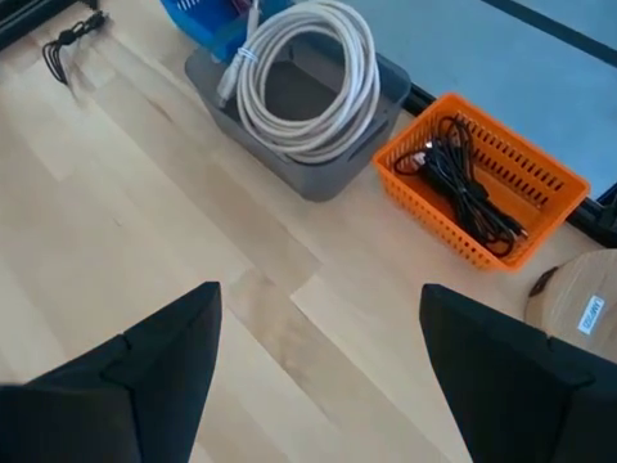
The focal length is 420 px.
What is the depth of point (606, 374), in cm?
6.2
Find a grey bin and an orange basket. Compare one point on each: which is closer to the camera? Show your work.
Grey bin: at (304, 84), depth ≈ 49.0 cm
Orange basket: at (537, 192), depth ≈ 39.0 cm
Comparison: 39.0 < 49.0
Closer to the camera: orange basket
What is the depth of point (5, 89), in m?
0.541
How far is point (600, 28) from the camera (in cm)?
154.1
